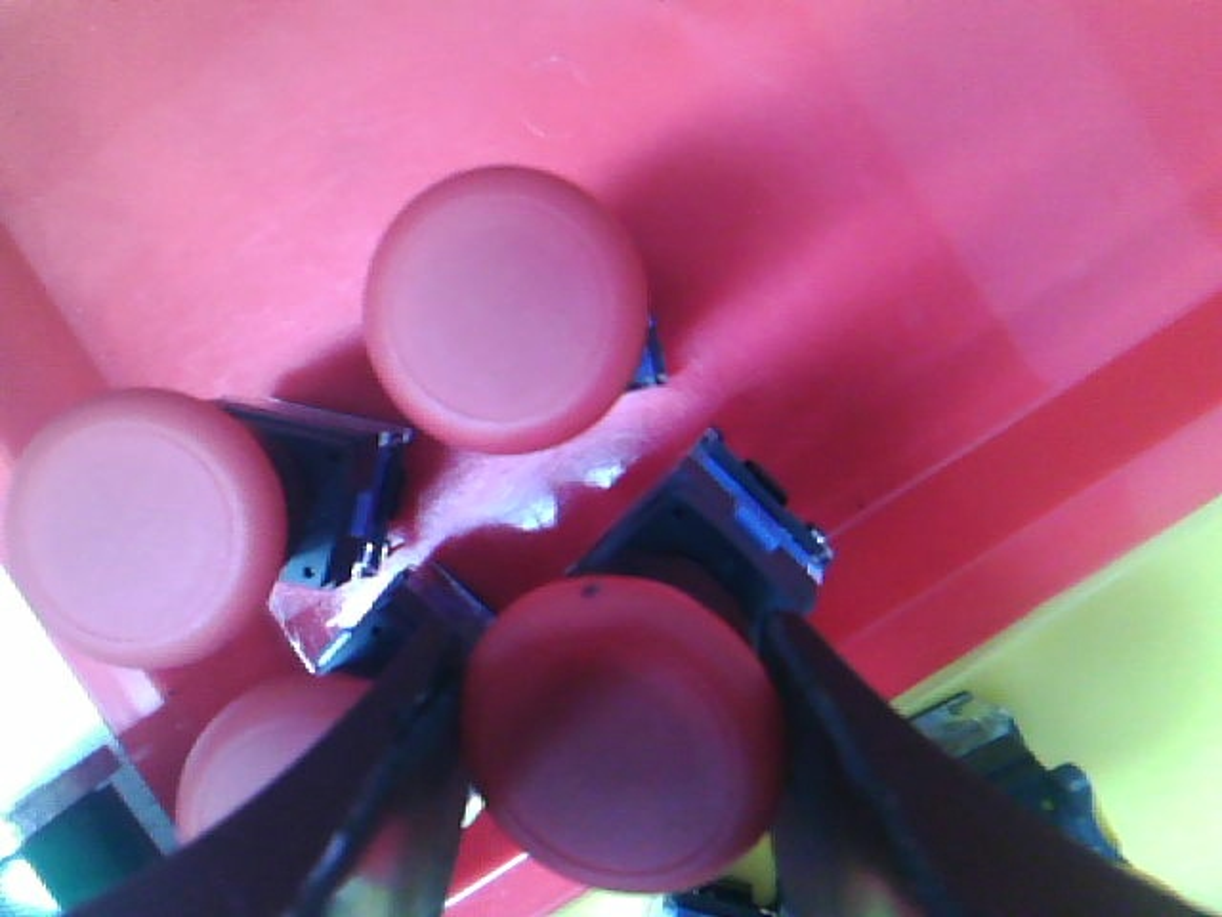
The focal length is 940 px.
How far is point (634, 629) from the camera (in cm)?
9.7
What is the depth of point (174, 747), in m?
0.176
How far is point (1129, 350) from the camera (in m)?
0.193
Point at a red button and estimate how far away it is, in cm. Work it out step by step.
Location: (621, 715)
Endpoints: (464, 734), (781, 734)
Apparent span = 781 - 464 = 317 px
Real span ≈ 3.3 cm
Distance from the camera = focal length × real span / apparent span = 940 × 3.3 / 317 = 9.8 cm
